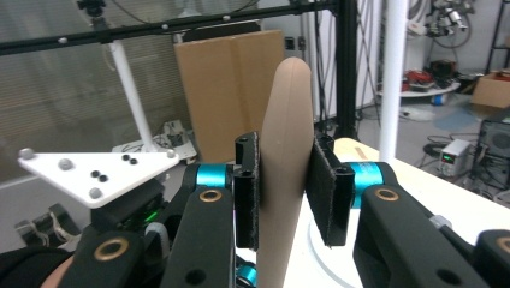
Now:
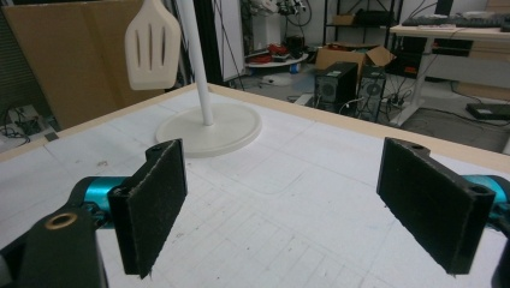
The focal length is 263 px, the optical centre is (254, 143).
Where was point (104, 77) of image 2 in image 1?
[237, 103]
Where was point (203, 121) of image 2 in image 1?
hidden
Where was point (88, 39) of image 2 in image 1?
[230, 69]
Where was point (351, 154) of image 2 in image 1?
out of view
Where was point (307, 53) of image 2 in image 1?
[458, 81]
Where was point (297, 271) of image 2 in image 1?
out of view
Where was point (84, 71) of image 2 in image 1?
[223, 97]
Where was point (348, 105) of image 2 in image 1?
out of view
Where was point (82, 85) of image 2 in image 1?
[219, 110]
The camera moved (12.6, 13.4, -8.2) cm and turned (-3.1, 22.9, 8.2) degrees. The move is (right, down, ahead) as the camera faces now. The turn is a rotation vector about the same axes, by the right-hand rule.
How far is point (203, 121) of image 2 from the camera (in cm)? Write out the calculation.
In image 1: hidden, so can't triangulate
Depth ~ 52.1 cm
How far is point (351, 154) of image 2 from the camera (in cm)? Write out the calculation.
In image 1: out of view, so can't triangulate
Depth ~ 41.6 cm
